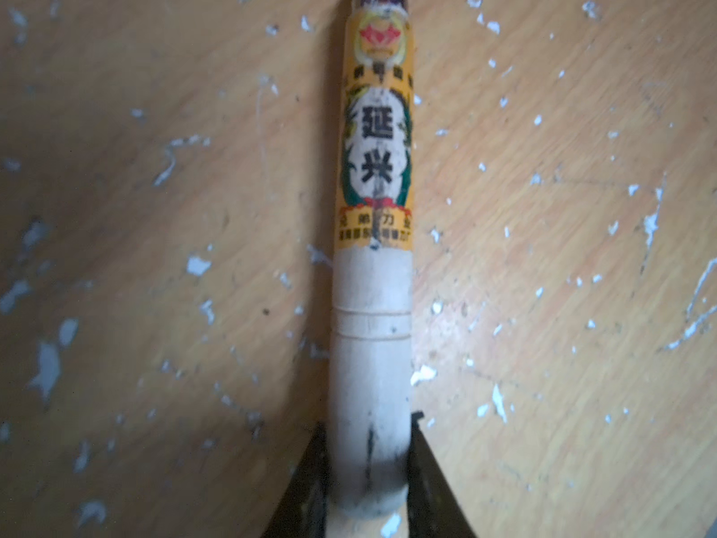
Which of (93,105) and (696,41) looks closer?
(93,105)

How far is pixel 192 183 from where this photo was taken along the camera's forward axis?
0.298 feet

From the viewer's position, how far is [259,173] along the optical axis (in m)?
0.10

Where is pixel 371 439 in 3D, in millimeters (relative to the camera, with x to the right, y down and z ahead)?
(4, 43, 80)

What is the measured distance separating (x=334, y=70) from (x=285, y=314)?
77 mm

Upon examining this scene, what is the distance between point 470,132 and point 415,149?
23 millimetres

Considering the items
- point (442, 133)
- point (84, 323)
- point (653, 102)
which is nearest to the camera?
point (84, 323)

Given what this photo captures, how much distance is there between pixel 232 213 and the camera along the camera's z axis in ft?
0.30

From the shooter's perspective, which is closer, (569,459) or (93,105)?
(93,105)

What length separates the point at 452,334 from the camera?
4.26 inches

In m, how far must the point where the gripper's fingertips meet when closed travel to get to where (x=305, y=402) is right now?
0.02

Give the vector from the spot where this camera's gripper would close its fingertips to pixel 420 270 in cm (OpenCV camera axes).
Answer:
(2.1, -5.1, 1.1)

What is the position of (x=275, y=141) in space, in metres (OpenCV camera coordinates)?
(-0.026, -0.037, 0.096)

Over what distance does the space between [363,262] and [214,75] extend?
0.230 feet

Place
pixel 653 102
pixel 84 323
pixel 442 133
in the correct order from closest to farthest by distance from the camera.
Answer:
pixel 84 323 < pixel 442 133 < pixel 653 102

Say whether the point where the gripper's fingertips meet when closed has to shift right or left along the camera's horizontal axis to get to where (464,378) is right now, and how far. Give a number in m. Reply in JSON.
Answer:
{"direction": "right", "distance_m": 0.037}

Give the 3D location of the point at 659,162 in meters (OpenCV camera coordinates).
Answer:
(0.131, -0.044, 0.130)

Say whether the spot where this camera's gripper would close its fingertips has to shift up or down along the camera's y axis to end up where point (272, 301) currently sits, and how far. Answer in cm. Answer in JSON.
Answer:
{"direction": "up", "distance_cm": 4.2}

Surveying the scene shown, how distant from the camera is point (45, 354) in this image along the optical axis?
8.3 cm

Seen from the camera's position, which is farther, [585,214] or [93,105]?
[585,214]

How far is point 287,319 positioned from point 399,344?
0.119 ft

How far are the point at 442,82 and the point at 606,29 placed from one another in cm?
8.0

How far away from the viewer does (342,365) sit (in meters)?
0.08

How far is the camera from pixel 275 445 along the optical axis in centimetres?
9.5

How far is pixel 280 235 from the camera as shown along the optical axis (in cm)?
9.6

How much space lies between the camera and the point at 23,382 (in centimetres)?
8.2

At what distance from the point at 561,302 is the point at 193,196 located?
0.14 m
